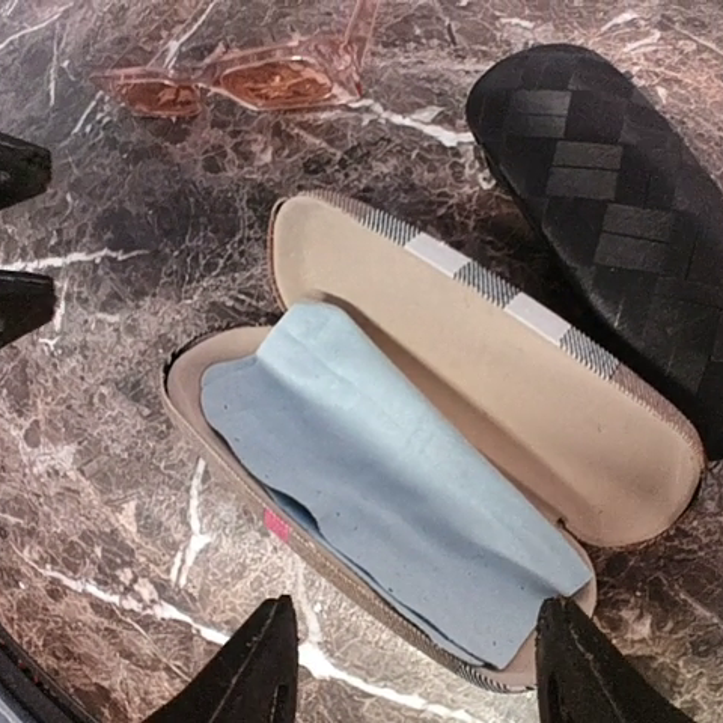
What horizontal-and-vertical displacement aligns the gripper with the black bumpy oblong case located at <640, 241>?
a) 7 cm right / 6 cm down
b) 7 cm right / 6 cm up
c) 7 cm left / 6 cm down
d) 7 cm left / 6 cm up
b
How far should the hand move laterally to line up with the light blue cloth located at <384, 467> (cm)? No need to be exact.
1 cm left
What is the distance between the camera and the light blue cloth located at <384, 467>?
a) 17 cm
b) 10 cm
a
